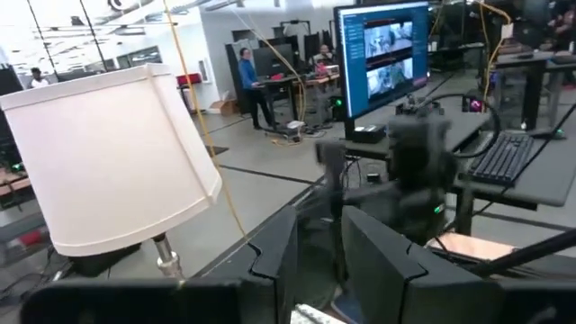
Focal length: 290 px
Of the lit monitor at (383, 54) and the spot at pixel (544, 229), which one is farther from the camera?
the spot at pixel (544, 229)
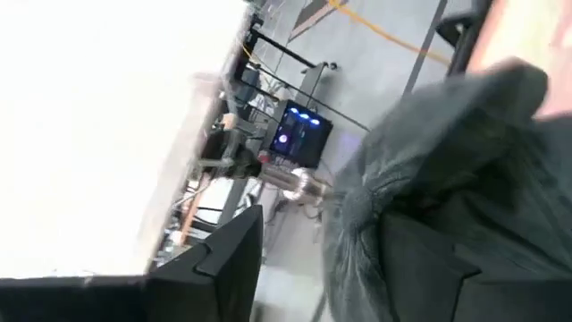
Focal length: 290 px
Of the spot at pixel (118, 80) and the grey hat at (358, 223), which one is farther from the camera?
the spot at pixel (118, 80)
